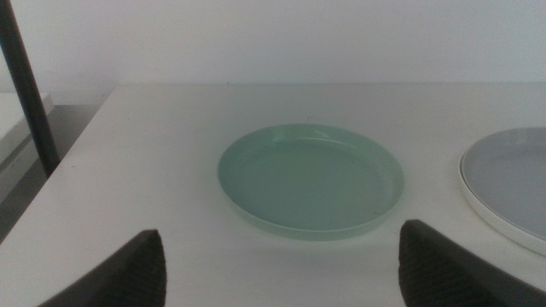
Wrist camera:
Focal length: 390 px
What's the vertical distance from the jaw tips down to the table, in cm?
About 14.8cm

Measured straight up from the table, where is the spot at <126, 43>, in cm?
About 6.8cm

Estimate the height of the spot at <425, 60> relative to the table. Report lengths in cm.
About 4.1cm

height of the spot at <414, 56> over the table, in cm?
About 4.8cm

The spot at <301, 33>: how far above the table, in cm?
About 8.5cm

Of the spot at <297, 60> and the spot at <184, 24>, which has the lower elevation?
The spot at <297, 60>

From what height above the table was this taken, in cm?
About 23.6cm

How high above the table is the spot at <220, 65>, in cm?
About 3.5cm

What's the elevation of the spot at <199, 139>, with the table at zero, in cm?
About 0.0cm

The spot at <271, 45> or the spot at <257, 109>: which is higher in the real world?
The spot at <271, 45>

